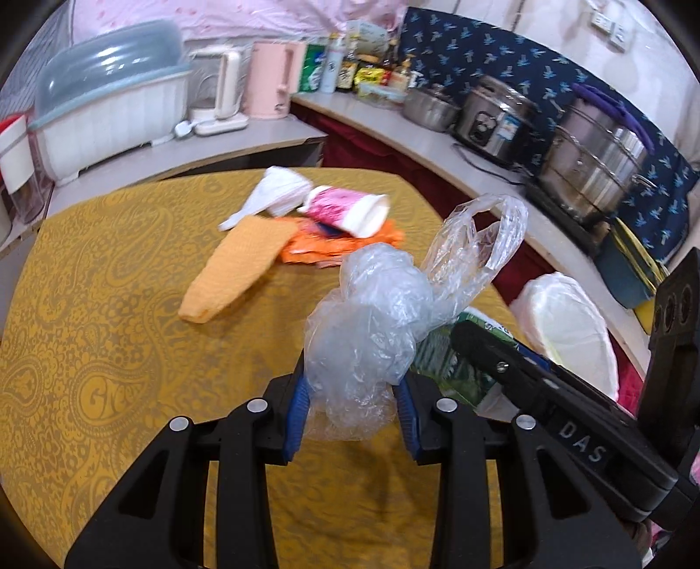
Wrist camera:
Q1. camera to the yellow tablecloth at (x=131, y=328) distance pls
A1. 18.1cm, roughly.

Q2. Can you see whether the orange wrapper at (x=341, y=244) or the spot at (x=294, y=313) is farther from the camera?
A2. The orange wrapper at (x=341, y=244) is further away.

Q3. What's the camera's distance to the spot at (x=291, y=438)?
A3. Estimated at 7.1cm.

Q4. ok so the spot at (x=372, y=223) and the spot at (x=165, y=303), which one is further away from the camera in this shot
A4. The spot at (x=372, y=223) is further.

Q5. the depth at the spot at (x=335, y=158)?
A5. About 76.3cm from the camera.

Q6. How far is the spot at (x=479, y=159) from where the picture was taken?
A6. About 67.0cm.

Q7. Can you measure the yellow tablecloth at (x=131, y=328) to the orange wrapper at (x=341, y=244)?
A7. They're about 22.9cm apart.

